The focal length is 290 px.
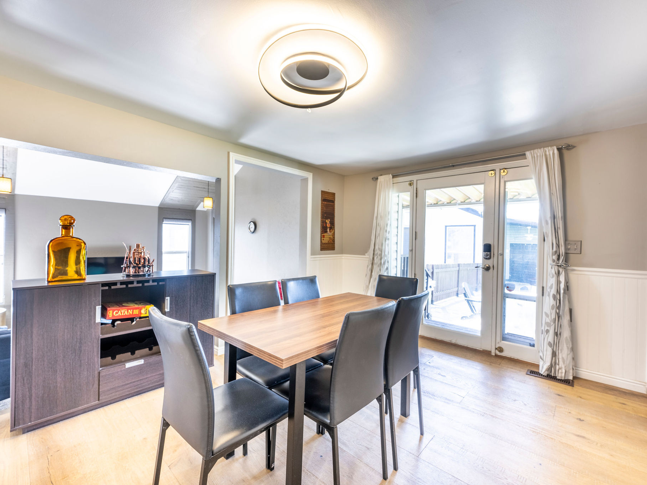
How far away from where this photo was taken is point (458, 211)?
3.47 m

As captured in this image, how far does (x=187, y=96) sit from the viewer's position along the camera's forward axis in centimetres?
215

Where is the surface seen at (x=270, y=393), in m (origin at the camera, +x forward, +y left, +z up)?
(1.50, 0.27, -0.79)

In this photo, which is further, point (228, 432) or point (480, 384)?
point (480, 384)

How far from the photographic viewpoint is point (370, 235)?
4.30 m

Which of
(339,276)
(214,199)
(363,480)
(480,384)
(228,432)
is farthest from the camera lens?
(339,276)

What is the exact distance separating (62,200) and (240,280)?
11.7 ft

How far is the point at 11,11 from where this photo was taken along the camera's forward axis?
138cm

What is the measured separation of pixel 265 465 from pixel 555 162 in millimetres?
3463

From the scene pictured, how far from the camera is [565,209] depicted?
2.74m

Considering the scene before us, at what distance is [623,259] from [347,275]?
317cm

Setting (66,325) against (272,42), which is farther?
(66,325)

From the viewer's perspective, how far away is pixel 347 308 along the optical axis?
2.10 metres

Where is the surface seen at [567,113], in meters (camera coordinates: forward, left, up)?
(2.21, -1.95, 1.03)

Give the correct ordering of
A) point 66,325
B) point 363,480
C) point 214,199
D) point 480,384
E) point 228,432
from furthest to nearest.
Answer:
point 214,199 > point 480,384 > point 66,325 > point 363,480 > point 228,432

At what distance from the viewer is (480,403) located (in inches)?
88.0

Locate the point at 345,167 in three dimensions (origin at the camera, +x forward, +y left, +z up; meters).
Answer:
(4.17, -0.33, 1.10)

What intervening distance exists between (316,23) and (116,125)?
197cm

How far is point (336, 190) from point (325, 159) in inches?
33.7

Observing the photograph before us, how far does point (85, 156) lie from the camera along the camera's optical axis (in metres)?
2.33

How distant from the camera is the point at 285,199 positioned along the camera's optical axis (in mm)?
4513

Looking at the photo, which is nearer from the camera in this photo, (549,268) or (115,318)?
(115,318)

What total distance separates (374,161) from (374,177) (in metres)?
0.51
